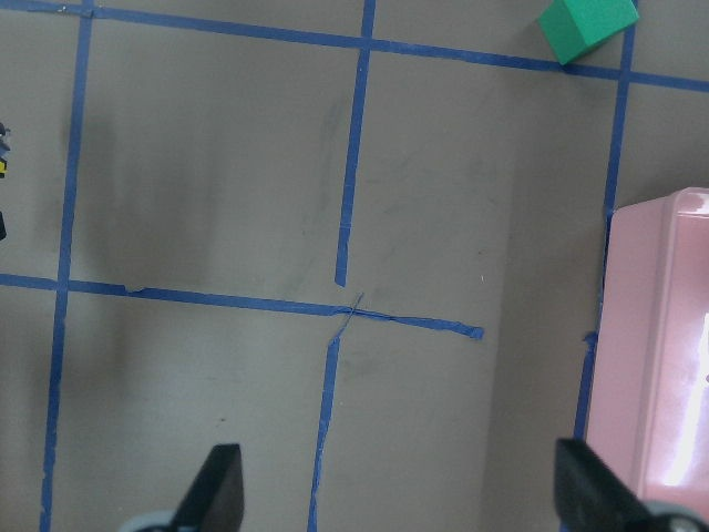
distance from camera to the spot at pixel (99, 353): 45.8 cm
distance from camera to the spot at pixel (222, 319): 46.0 cm
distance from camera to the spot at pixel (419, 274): 46.4 cm
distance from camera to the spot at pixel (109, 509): 46.7 cm
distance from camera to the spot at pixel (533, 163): 46.1 cm
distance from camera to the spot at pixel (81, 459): 46.3 cm
